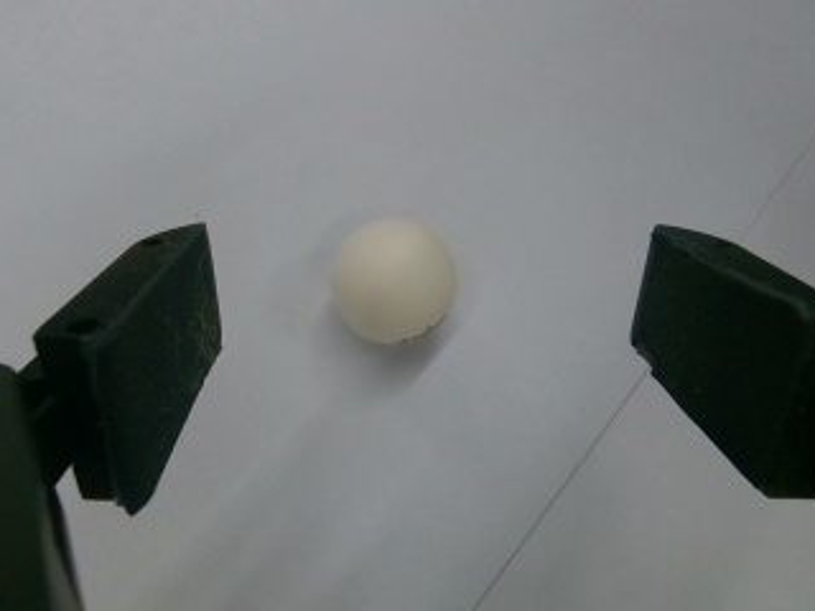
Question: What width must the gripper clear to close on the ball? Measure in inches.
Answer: 1.5

